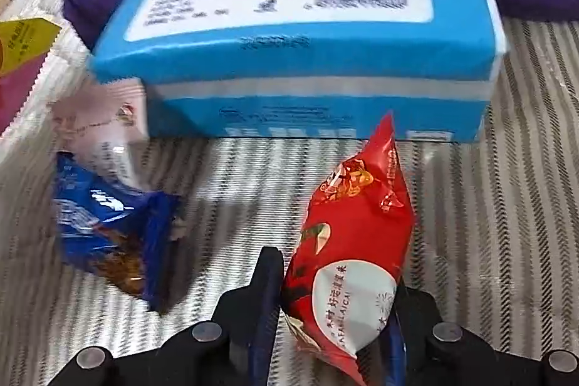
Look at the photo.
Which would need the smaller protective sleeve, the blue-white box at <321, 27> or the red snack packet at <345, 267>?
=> The red snack packet.
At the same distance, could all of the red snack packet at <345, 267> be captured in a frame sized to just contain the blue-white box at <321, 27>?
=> Yes.
